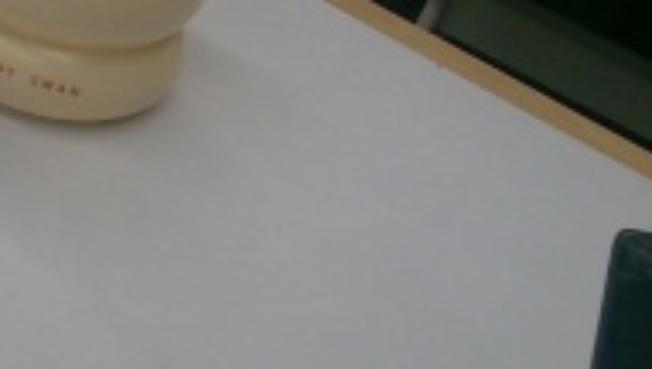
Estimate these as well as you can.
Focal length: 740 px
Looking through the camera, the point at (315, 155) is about three hundred twenty-eight millimetres away.
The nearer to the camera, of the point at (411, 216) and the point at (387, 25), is the point at (411, 216).
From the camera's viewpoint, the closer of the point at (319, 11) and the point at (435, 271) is the point at (435, 271).
